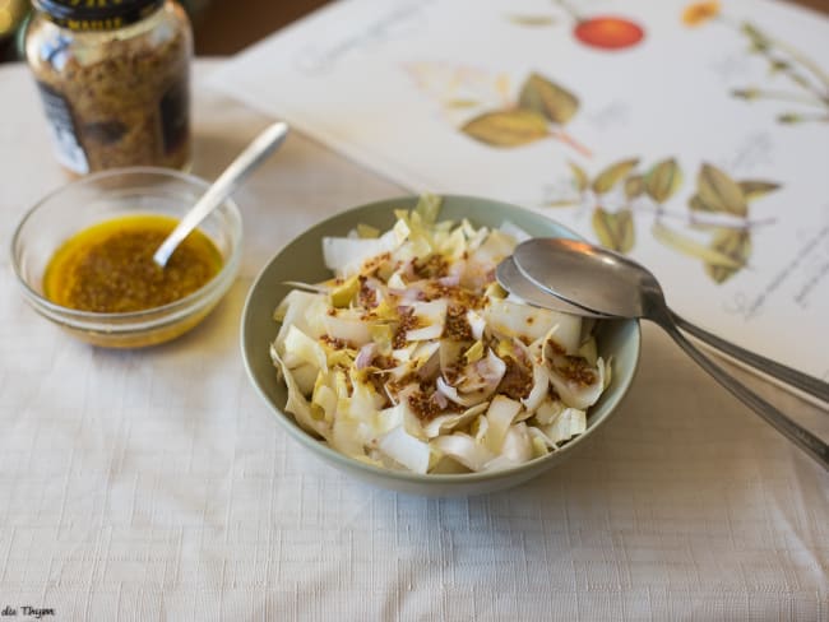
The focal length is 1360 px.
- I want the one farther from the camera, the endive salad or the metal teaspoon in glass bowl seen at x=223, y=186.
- The metal teaspoon in glass bowl.
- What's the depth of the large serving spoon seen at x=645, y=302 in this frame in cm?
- Around 62.5cm.
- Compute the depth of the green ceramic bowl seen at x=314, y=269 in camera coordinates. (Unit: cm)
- Around 66.6cm.
